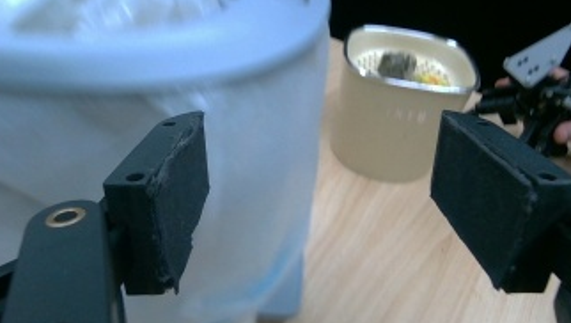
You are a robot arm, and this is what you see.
### Could you estimate how far the spot at pixel [337, 64] is from the camera in millimetres? Answer in a sentence.
The camera sees the spot at pixel [337, 64] at a depth of 666 mm.

### farther from camera: the spot at pixel [424, 300] than the spot at pixel [171, 148]? Reply YES or NO.
YES

### Of the spot at pixel [197, 318] and the spot at pixel [399, 290], which has the smaller depth? Answer in a sentence.
Out of the spot at pixel [197, 318] and the spot at pixel [399, 290], closest to the camera is the spot at pixel [197, 318].

### camera to the spot at pixel [22, 13] distance pls
Use millimetres. Answer in a sentence.
The spot at pixel [22, 13] appears at a camera distance of 206 mm.

### From this vantage point, how far off is the spot at pixel [343, 96] in millimetres? Answer in a sentence.
Relative to the camera, the spot at pixel [343, 96] sits at a depth of 423 mm.

